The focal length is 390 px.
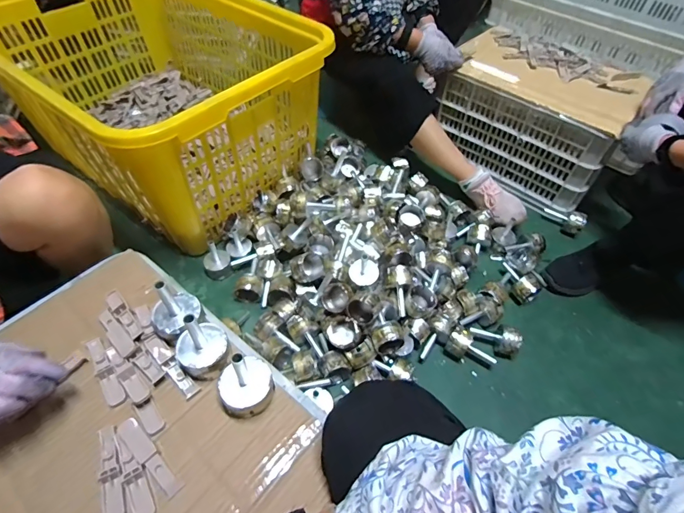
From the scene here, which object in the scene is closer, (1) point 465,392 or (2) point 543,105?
(1) point 465,392

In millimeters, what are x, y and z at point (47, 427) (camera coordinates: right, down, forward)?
(-351, 204, 471)

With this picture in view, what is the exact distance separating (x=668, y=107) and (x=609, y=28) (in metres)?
0.386

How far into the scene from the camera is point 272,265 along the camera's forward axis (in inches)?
36.41

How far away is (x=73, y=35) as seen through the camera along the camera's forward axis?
1.186 meters

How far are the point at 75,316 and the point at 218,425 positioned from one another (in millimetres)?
279

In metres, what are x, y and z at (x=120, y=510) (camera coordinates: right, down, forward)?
(-0.232, 0.267, 0.415)

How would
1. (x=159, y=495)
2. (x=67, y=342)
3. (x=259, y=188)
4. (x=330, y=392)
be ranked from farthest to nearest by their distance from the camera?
1. (x=259, y=188)
2. (x=330, y=392)
3. (x=67, y=342)
4. (x=159, y=495)

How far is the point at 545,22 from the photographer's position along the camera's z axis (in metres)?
1.176

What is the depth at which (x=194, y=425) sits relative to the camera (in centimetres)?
47.2

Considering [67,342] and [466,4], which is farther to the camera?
[466,4]

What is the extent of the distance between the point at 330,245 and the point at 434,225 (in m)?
0.263

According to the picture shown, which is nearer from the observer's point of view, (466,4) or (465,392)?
(465,392)

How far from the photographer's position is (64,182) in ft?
1.849

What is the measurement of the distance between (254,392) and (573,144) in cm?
97.4

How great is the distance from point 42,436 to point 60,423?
2.0 cm

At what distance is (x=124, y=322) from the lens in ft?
1.756

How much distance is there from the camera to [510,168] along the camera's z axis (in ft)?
3.705

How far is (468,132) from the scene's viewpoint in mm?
1153

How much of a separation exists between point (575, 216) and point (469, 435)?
0.946 m

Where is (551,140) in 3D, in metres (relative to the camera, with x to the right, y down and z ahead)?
(0.553, -0.306, 1.003)

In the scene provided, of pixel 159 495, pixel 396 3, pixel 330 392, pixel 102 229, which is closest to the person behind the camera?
pixel 159 495

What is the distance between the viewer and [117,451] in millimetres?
444
